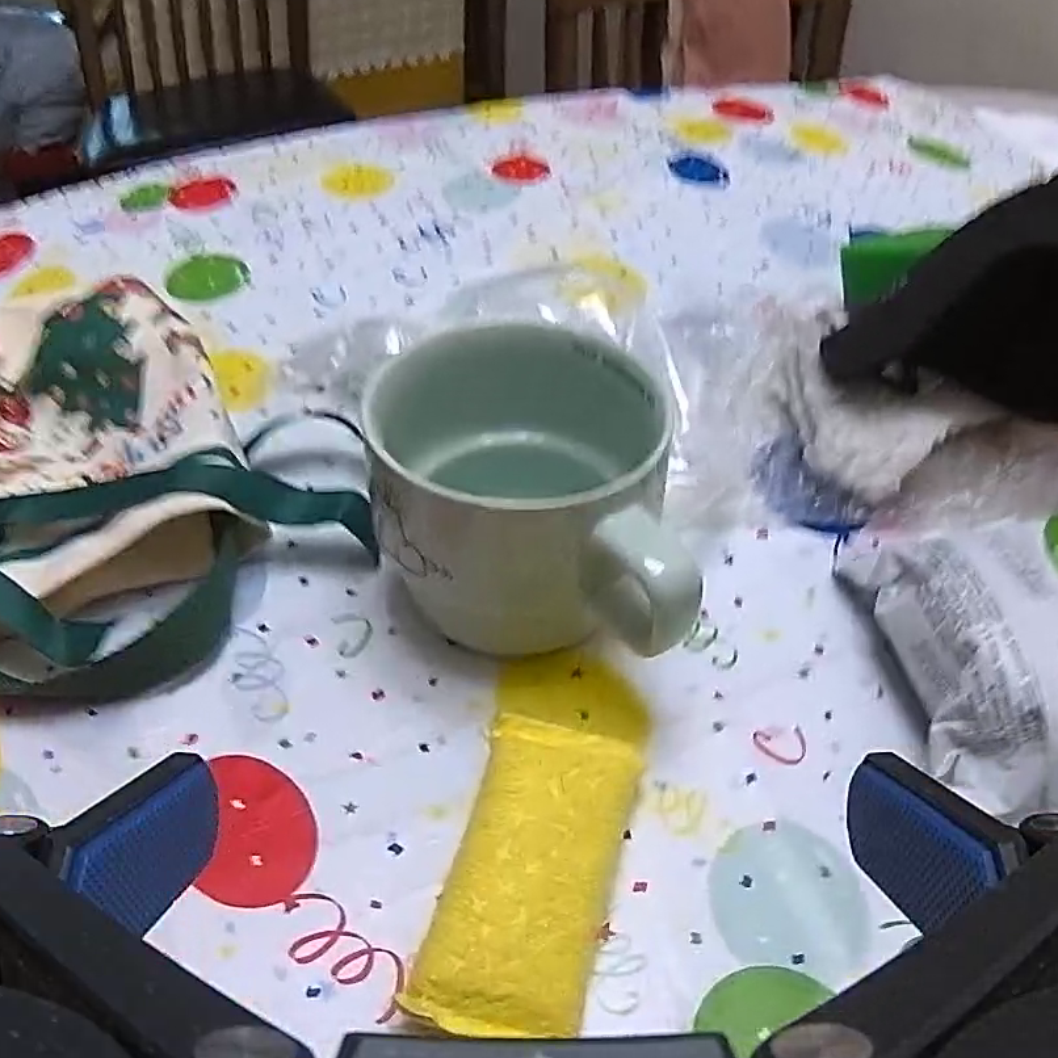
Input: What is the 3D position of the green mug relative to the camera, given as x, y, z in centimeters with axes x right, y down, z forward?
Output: [-0.5, -2.7, 31.2]
